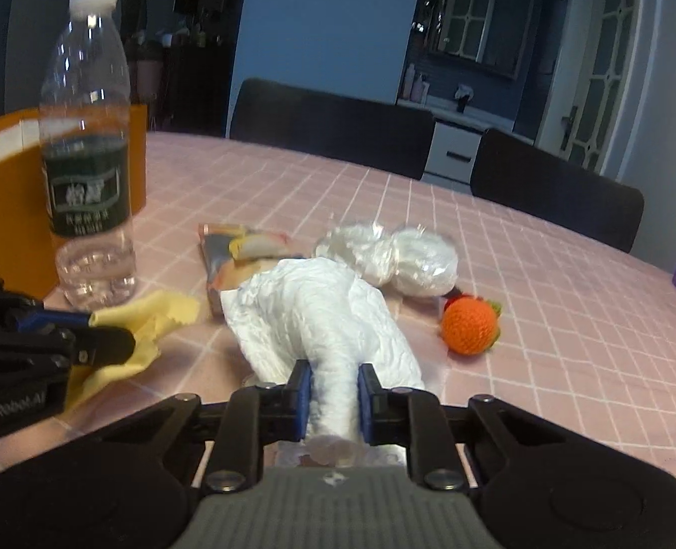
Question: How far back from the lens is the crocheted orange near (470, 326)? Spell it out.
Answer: ten inches

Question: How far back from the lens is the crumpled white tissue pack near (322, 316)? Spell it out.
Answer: six inches

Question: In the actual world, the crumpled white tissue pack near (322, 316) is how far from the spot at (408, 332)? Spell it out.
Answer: six inches

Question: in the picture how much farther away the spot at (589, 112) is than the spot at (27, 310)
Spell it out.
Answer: forty-eight inches

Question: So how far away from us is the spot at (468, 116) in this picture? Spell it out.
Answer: eighty-three inches

